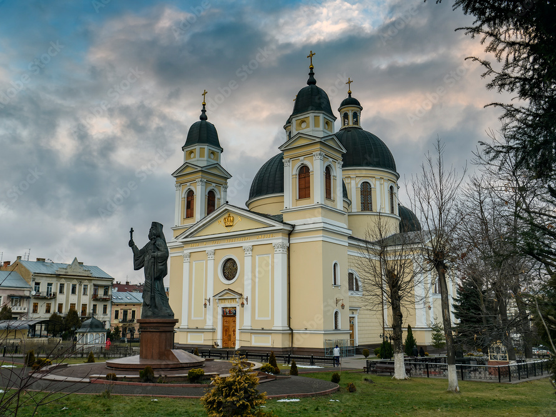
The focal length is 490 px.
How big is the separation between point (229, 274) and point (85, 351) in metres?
10.8

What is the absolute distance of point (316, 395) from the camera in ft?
49.4

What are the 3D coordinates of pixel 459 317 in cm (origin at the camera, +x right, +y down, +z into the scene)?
(1211, 731, 3282)

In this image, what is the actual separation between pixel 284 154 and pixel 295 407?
23036 millimetres

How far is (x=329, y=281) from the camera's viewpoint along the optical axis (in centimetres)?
3163

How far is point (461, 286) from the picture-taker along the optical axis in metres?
31.7

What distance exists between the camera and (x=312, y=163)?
32941 millimetres

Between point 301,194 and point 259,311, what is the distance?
832 cm

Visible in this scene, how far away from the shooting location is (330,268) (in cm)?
3196

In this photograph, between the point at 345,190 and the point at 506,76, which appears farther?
the point at 345,190

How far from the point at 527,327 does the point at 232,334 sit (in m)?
22.6

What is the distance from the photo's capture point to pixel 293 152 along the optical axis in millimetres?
33736

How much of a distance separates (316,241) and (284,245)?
2.19m

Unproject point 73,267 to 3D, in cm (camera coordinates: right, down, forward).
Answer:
(-2607, 749, 6193)

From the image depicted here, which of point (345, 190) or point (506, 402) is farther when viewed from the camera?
point (345, 190)

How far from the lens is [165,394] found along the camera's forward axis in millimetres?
13996

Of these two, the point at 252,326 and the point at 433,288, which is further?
the point at 433,288

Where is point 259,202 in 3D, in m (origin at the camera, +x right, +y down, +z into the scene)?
(-1.53, -0.51, 39.55)

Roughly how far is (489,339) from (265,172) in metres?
28.3

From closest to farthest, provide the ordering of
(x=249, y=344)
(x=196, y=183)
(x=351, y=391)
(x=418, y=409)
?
(x=418, y=409)
(x=351, y=391)
(x=249, y=344)
(x=196, y=183)

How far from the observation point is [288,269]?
32.3m

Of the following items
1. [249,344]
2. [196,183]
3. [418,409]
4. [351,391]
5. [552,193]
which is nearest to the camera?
[552,193]

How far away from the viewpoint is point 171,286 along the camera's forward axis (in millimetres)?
38732
